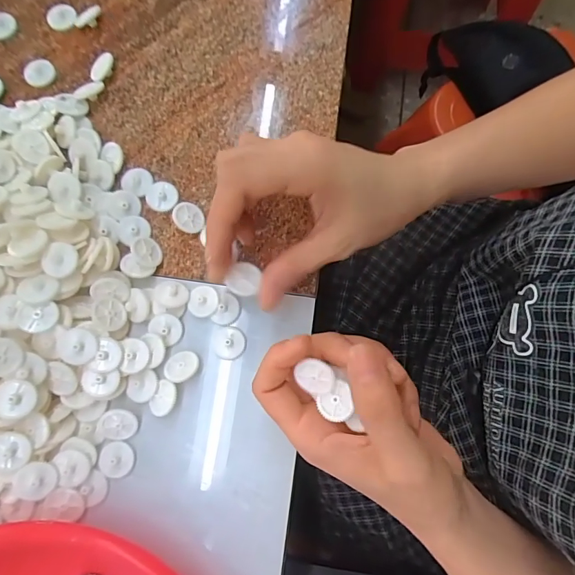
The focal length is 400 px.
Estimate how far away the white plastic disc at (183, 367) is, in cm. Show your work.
Opposite edges: (163, 367), (199, 367)
Real size ≈ 2.2 cm
Size in pixels = 199 - 163 = 36 px
Depth = focal length × real size / size in pixels = 400 × 2.2 / 36 = 24.4 cm
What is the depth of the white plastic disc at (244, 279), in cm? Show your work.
Opposite edges: (224, 279), (261, 279)
Real size ≈ 2.2 cm
Size in pixels = 261 - 224 = 37 px
Depth = focal length × real size / size in pixels = 400 × 2.2 / 37 = 23.8 cm
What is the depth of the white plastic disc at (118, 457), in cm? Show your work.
Opposite edges: (116, 441), (116, 478)
Real size ≈ 2.3 cm
Size in pixels = 478 - 441 = 37 px
Depth = focal length × real size / size in pixels = 400 × 2.3 / 37 = 24.9 cm
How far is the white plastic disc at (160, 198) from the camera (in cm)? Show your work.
Opposite edges: (145, 196), (179, 196)
Real size ≈ 2.4 cm
Size in pixels = 179 - 145 = 34 px
Depth = focal length × real size / size in pixels = 400 × 2.4 / 34 = 28.2 cm
